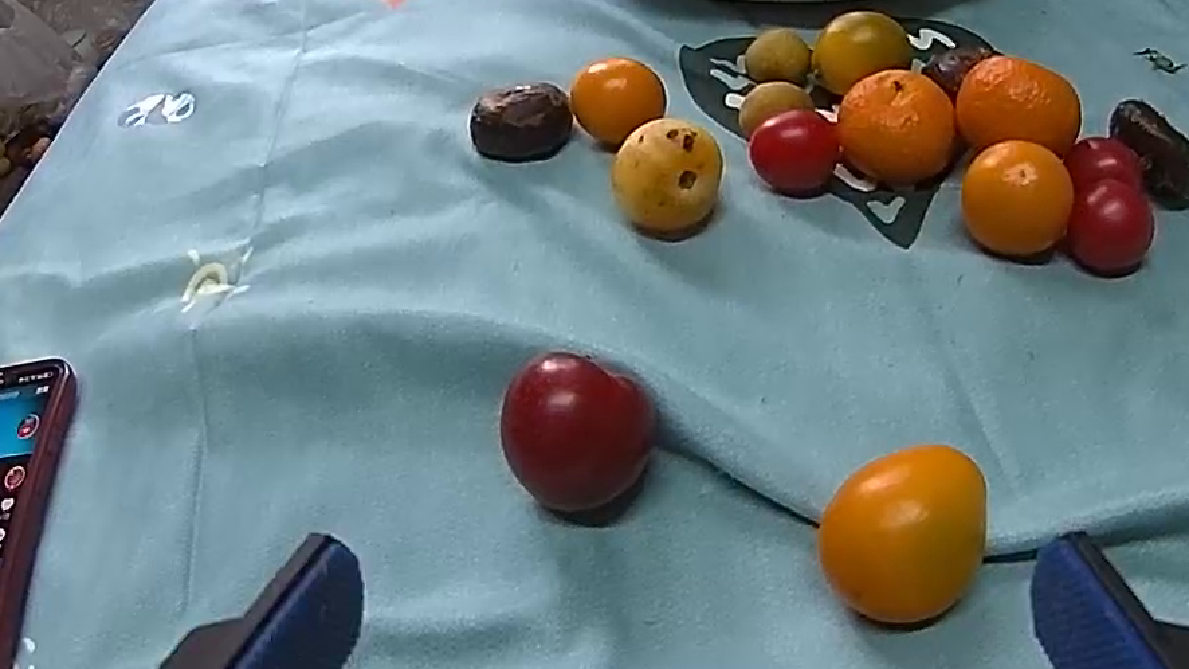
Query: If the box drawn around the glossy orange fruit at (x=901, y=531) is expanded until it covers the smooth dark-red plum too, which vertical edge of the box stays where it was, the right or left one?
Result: right
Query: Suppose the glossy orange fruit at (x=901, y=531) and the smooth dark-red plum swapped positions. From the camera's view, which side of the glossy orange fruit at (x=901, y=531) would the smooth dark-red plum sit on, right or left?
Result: right
